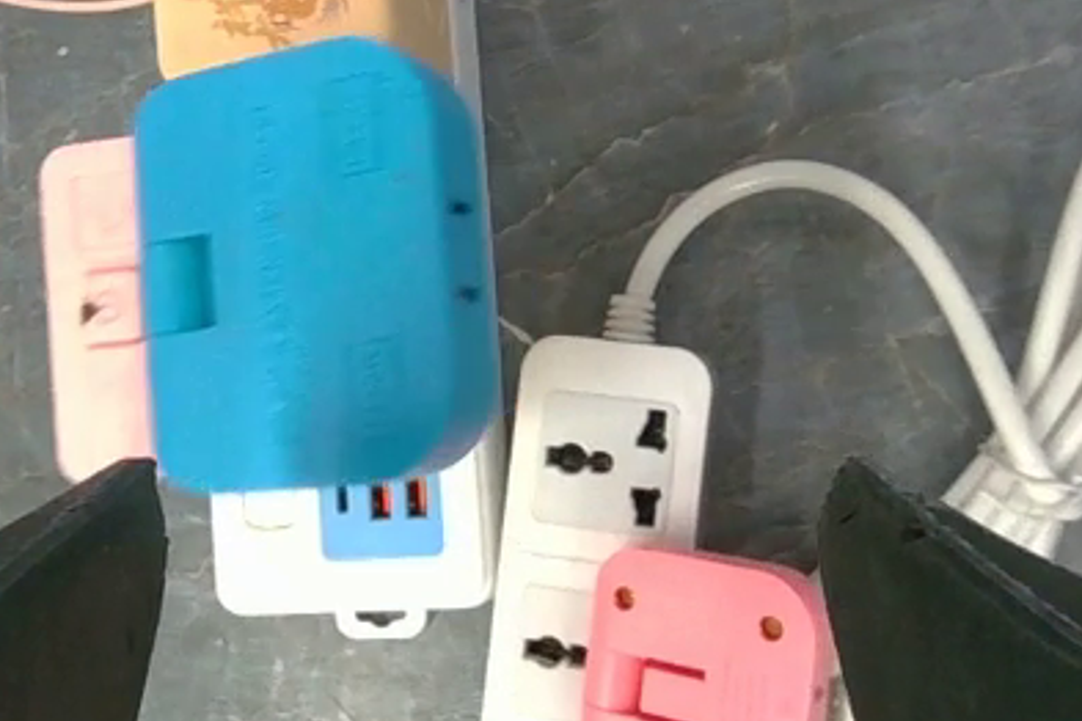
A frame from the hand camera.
Query: With only the camera's flash as light, would the white power strip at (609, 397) receive less flash light than the blue cube adapter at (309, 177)?
Result: Yes
Query: If a depth cutoff kept only the closer of the white power strip and the blue cube adapter, would the white power strip be cut out?
Result: Yes
Query: Splitting the photo down the middle, which half would be safe to throw away if the blue cube adapter is needed, right or left?
Result: Right
Query: Splitting the image down the middle and listing items per half, on which half's list, right or left, does the blue cube adapter appear?
Result: Left
